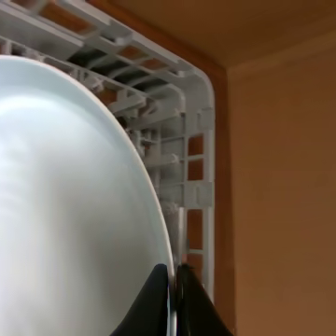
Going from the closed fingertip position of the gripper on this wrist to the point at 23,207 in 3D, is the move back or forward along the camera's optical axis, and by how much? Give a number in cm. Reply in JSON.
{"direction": "forward", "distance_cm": 4.3}

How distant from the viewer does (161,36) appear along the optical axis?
494 mm

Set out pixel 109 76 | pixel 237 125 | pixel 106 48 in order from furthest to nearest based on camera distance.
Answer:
pixel 237 125
pixel 109 76
pixel 106 48

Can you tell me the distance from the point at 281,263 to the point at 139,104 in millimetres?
364

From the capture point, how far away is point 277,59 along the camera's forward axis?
1.807ft

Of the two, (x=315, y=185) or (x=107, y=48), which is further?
(x=315, y=185)

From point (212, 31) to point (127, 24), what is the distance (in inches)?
5.66

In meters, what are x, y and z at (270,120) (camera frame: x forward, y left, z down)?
(0.553, -0.190, -0.087)

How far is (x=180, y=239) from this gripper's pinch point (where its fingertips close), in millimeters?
290

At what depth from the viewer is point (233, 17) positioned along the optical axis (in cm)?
45.9

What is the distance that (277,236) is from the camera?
525mm

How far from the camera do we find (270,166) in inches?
21.48

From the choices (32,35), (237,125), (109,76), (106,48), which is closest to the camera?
(32,35)

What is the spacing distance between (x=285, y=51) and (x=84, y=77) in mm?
377

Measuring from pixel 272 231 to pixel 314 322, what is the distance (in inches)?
5.99

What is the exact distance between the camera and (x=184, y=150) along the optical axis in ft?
1.312

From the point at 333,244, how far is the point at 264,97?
0.282 meters

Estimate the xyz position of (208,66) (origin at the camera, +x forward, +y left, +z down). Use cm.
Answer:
(57.8, -7.8, -19.4)

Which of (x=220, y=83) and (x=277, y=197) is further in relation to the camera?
(x=220, y=83)

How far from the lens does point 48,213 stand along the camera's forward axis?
13.6 centimetres

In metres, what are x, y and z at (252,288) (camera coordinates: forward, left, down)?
(0.547, -0.153, 0.218)

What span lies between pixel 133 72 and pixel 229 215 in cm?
33.4

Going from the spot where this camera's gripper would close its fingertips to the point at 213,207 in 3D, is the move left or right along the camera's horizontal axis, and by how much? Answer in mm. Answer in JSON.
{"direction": "right", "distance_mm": 54}

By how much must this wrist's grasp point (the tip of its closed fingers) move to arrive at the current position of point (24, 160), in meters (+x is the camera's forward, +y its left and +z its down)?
(0.040, 0.065, -0.038)

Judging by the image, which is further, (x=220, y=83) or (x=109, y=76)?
(x=220, y=83)

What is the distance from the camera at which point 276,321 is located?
512 millimetres

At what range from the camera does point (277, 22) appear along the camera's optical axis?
477 mm
